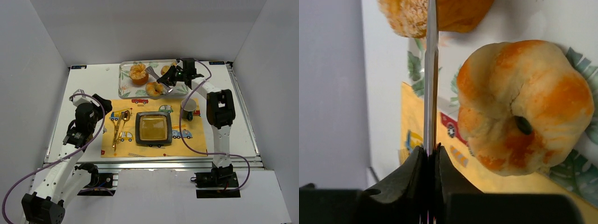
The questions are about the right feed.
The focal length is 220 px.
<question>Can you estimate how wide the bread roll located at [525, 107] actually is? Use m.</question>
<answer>0.098 m</answer>
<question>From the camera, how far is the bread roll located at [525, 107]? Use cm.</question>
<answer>15.3 cm</answer>
